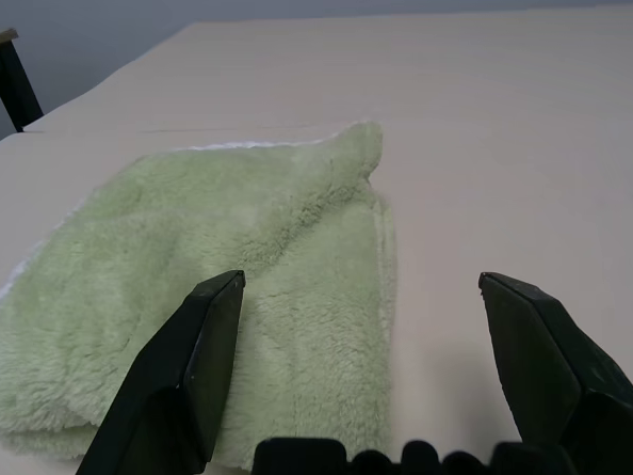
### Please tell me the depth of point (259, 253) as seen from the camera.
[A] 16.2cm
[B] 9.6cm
A

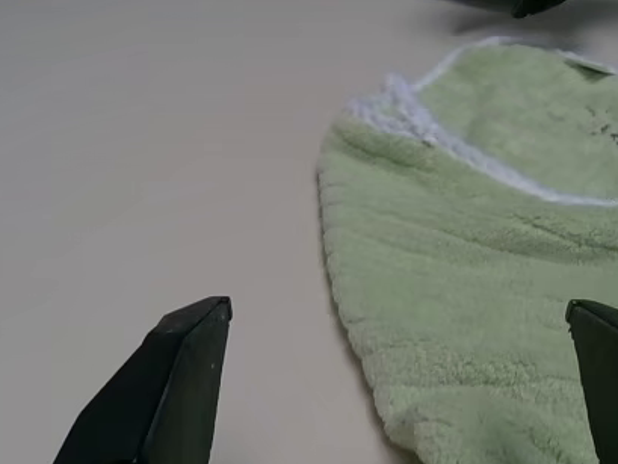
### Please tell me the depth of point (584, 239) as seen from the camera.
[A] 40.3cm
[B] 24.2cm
B

